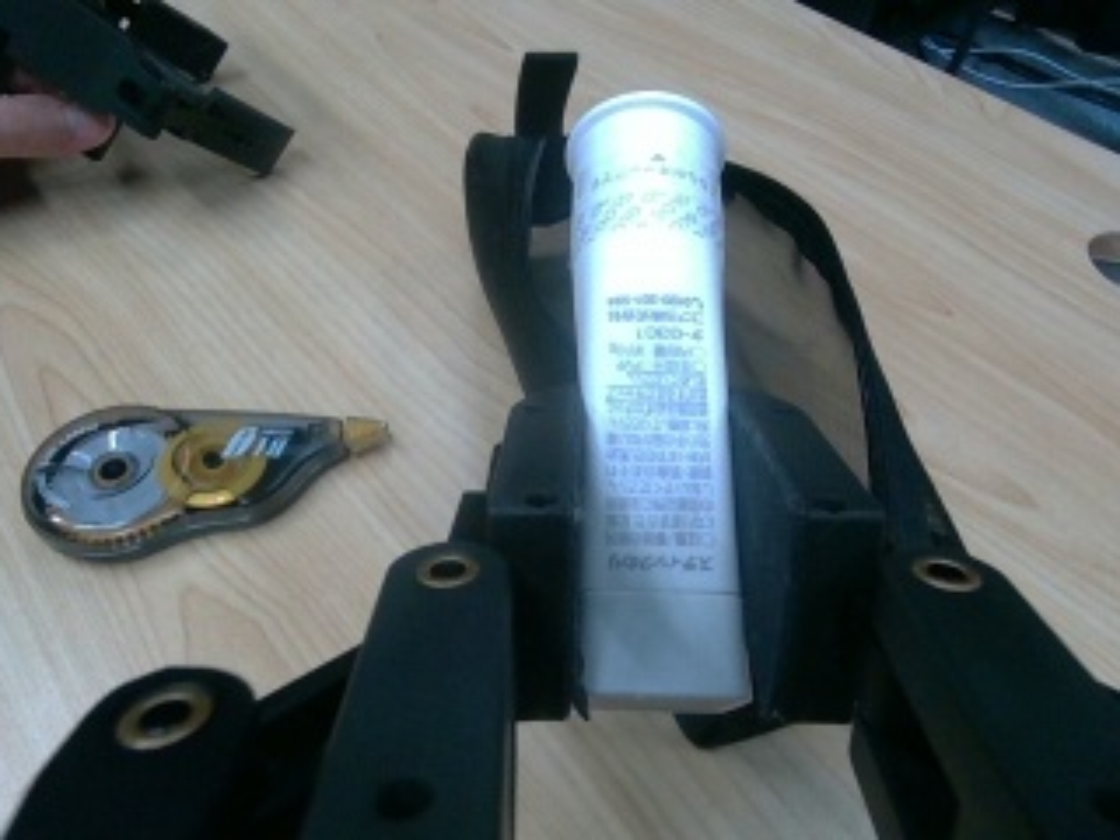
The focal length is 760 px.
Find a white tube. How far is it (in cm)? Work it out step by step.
Position in the image: (645, 316)
Edges: (581, 404), (725, 400)
Size in the image = √((725 - 581)² + (404 - 400)²) = 144 px
Physical size ≈ 2.0 cm
Distance from the camera = focal length · physical size / size in the image = 760 · 2.0 / 144 = 10.6 cm
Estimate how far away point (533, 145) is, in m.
0.243
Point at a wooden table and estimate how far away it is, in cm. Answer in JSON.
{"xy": [1062, 456], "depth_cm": 26.8}
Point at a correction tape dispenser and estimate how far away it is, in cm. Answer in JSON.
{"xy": [166, 474], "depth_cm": 22.1}
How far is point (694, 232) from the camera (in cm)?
12.1
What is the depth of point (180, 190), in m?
0.326
